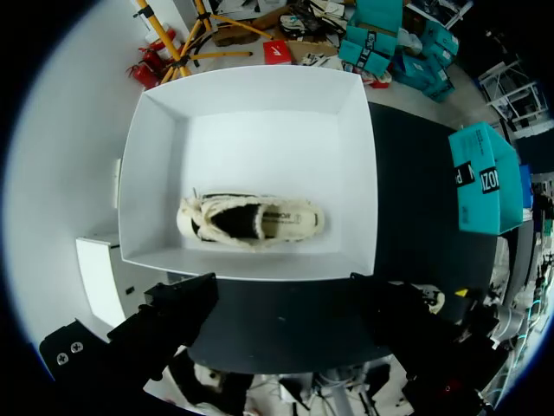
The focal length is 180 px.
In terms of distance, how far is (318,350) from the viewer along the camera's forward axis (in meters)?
0.347

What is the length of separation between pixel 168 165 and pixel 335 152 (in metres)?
0.357

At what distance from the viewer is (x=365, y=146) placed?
22.1 centimetres

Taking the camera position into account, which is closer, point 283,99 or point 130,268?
point 283,99

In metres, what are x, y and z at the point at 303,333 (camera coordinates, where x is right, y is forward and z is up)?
(0.047, 0.346, -0.270)

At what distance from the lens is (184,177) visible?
34.1 cm

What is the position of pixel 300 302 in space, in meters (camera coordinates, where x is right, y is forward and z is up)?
(0.038, 0.345, -0.186)

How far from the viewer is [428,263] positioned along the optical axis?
1.139 ft

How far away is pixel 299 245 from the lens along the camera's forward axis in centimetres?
34.4

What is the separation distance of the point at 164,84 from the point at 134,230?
0.848 feet

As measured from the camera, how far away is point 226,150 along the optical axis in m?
0.341

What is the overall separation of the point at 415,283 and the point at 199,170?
572 mm

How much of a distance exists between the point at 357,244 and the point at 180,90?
39.6 cm

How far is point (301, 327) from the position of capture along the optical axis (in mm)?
346

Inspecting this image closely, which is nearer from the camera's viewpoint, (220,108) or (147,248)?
(147,248)

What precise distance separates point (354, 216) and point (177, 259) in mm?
294

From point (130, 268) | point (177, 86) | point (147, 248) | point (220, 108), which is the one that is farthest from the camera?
point (130, 268)

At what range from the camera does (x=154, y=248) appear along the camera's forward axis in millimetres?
294

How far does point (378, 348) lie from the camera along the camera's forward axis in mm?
347

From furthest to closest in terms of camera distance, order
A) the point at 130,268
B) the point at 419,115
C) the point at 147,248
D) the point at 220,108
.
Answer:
1. the point at 419,115
2. the point at 130,268
3. the point at 220,108
4. the point at 147,248

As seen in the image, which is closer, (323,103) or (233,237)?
(233,237)

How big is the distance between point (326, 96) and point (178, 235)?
402mm

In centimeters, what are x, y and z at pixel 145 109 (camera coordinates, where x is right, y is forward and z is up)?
(-25.2, 22.5, 19.0)
